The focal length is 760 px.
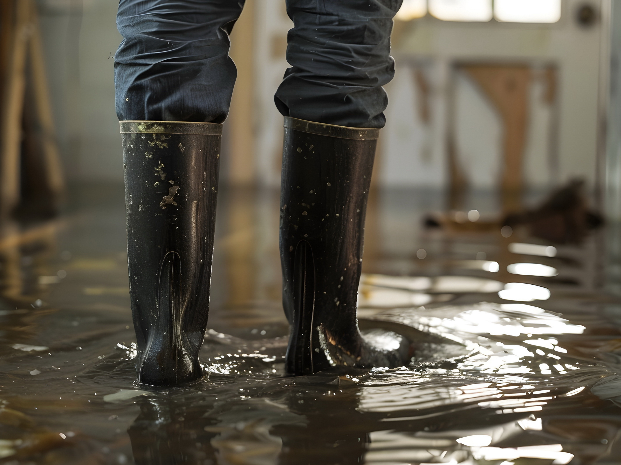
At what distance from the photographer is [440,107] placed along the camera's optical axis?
179 inches

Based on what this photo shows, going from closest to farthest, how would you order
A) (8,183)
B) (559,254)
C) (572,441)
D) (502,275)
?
(572,441) < (502,275) < (559,254) < (8,183)

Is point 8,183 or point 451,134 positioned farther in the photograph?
point 451,134

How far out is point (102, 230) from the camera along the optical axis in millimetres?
2254

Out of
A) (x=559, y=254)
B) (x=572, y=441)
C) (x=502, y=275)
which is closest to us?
(x=572, y=441)

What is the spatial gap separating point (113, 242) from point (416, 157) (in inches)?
114

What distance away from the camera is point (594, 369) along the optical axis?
0.84 m

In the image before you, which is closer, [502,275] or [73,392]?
[73,392]

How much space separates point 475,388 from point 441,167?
3.96 m

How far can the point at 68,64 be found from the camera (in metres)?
3.88

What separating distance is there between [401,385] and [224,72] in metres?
0.37

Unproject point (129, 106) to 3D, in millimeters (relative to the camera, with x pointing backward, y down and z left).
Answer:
(-766, -127, 182)

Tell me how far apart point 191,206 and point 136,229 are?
6 cm

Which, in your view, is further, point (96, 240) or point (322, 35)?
point (96, 240)

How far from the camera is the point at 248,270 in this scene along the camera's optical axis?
160 centimetres

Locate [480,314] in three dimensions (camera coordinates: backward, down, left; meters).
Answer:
(-1.15, 0.12, -0.26)

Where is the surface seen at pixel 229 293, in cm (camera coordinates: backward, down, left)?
(-134, 11, 14)

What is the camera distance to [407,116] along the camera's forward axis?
180 inches

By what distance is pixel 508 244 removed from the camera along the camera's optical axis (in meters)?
2.04

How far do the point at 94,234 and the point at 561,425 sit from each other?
1.73 metres

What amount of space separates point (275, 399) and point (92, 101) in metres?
3.75

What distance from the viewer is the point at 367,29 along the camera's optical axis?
82 centimetres

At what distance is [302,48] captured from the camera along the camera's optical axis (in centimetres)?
82
